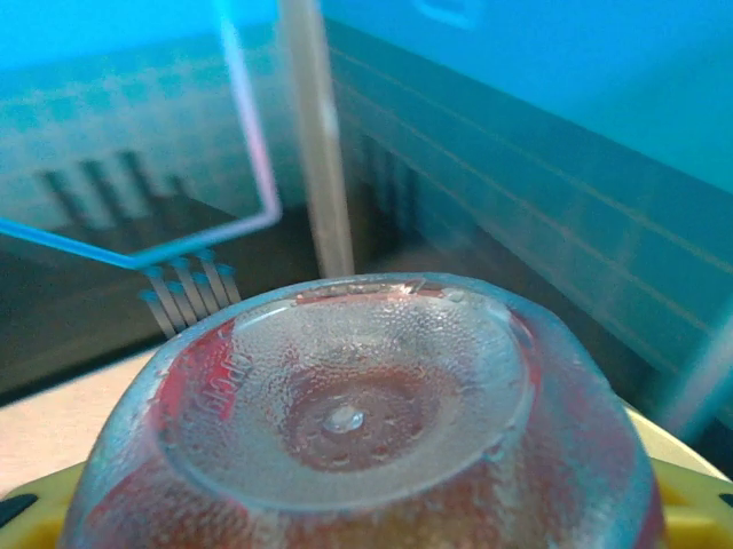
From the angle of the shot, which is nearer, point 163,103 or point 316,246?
point 163,103

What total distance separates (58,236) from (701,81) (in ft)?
2.052

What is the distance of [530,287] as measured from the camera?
326 mm

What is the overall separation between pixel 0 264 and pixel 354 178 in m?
0.437

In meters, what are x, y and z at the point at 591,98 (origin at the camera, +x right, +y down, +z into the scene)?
(0.112, -0.091, 0.223)

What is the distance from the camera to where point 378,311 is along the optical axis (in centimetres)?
10.0

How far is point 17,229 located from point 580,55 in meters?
0.593

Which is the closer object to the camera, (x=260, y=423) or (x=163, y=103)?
(x=260, y=423)

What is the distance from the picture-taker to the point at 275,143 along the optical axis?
594 mm

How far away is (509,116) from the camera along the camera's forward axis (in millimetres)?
280

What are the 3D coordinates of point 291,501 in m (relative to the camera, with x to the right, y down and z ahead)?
(-0.011, 0.031, 0.062)

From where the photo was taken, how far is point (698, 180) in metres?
0.191

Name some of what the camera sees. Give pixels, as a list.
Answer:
- red-labelled bottle (356, 424)

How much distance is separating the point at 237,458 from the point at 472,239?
327mm

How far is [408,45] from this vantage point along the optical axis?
35.2 cm

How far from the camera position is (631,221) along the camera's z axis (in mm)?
228

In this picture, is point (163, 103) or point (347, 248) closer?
point (163, 103)

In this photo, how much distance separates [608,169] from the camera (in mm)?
229
